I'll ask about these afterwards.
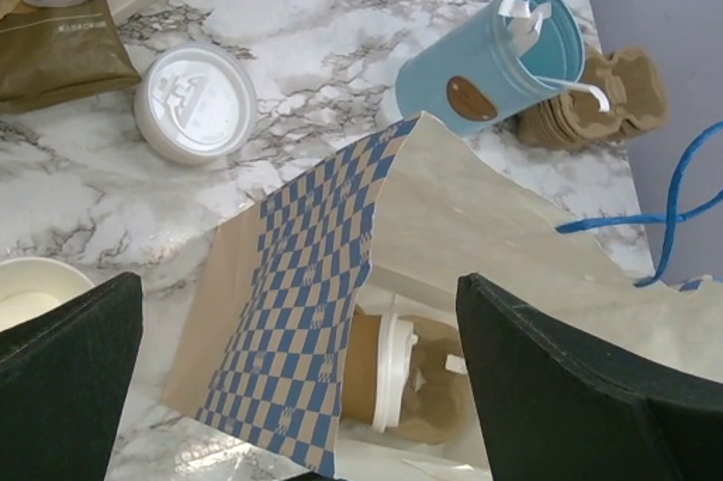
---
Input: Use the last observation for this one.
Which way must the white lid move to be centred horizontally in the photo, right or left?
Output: right
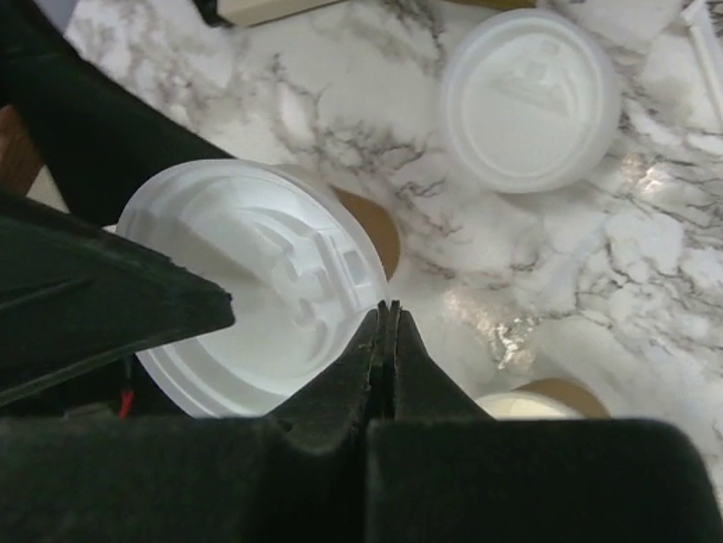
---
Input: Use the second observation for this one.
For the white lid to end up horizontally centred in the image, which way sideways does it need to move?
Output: left
